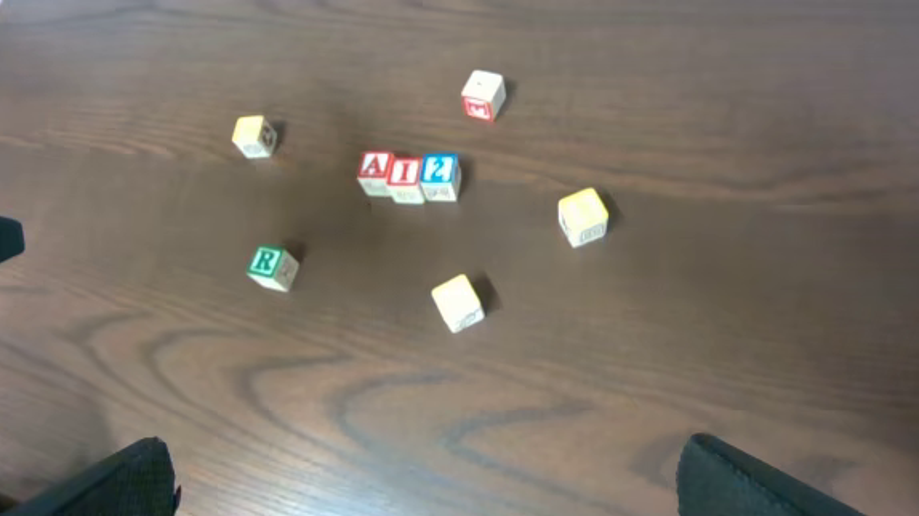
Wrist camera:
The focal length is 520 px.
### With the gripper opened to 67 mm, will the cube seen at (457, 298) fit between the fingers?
Yes.

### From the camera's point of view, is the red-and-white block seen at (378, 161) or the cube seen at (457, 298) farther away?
The red-and-white block.

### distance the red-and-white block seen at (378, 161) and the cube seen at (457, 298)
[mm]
158 mm.

